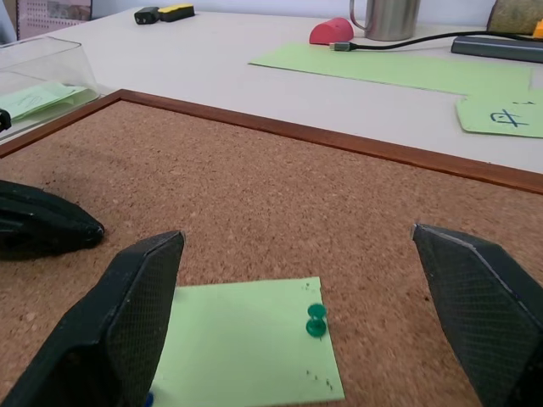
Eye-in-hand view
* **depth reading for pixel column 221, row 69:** 40 centimetres
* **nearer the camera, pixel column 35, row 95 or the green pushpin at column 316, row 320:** The green pushpin at column 316, row 320
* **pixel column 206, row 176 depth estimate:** 21 centimetres
